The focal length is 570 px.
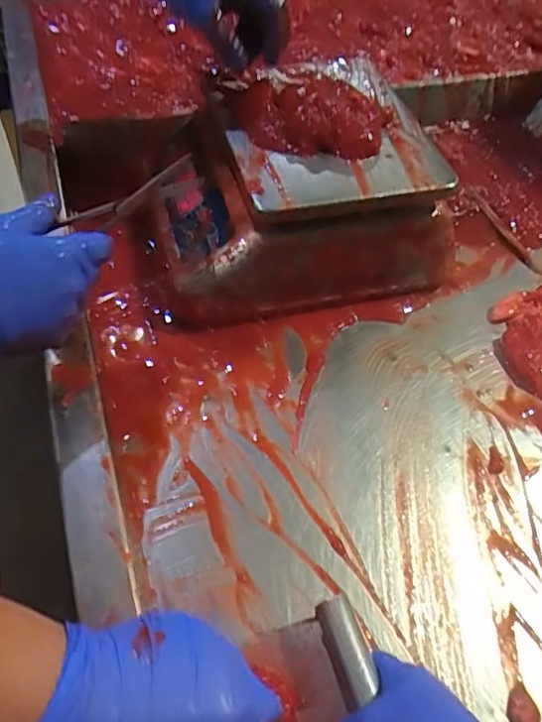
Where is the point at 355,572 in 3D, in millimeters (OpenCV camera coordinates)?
(61, 154, 410)

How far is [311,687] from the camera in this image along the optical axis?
349mm

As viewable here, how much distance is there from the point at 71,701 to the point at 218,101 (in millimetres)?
496

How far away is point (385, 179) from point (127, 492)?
33.5 cm

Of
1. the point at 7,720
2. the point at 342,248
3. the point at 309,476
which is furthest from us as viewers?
the point at 342,248

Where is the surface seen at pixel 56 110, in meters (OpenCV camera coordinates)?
(-0.257, -0.300, 0.677)

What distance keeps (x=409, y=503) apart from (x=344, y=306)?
20.1 cm

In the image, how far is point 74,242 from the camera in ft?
1.311

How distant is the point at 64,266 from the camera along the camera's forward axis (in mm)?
386

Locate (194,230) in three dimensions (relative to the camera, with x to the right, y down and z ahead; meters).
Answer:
(-0.070, -0.119, 0.515)

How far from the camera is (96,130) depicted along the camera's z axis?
60.5cm

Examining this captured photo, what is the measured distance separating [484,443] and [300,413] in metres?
0.159

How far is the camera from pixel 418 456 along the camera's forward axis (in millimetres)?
471

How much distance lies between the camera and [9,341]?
381 millimetres

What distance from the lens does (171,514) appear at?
42.5cm

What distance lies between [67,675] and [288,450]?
0.253 meters

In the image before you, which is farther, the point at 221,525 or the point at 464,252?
the point at 464,252

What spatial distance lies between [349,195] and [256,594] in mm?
317

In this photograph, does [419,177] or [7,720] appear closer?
[7,720]

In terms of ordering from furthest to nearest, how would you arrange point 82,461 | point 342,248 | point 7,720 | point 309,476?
1. point 342,248
2. point 309,476
3. point 82,461
4. point 7,720

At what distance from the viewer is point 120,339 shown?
1.687 ft

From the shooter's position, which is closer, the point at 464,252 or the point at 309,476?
the point at 309,476

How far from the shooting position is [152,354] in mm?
508
